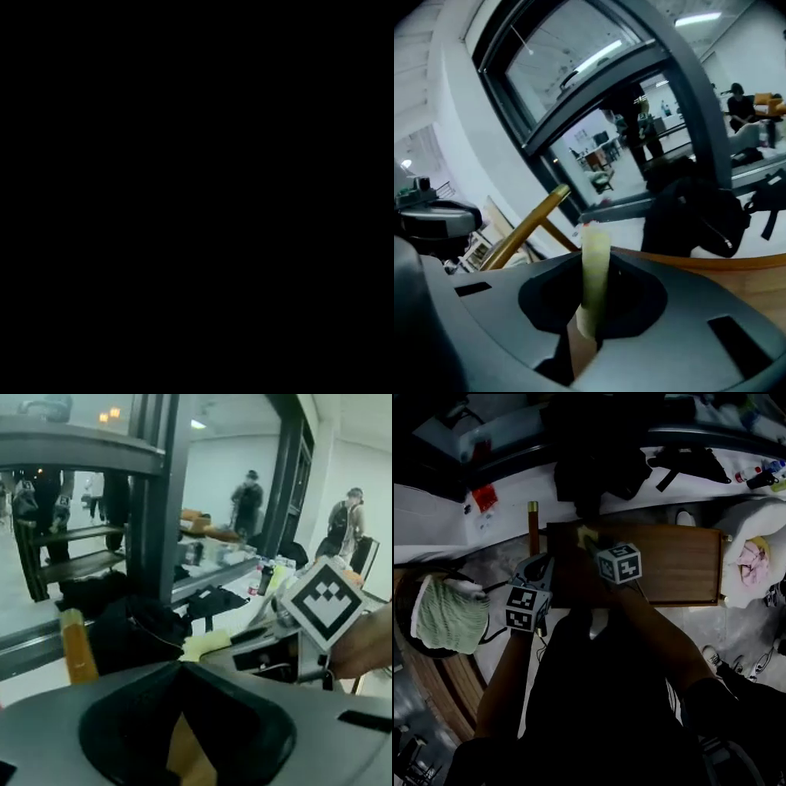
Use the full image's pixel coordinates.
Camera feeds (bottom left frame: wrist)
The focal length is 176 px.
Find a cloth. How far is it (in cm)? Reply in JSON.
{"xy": [202, 646], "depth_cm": 21.8}
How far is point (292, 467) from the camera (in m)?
1.498
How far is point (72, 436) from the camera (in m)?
0.325
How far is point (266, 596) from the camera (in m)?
1.171
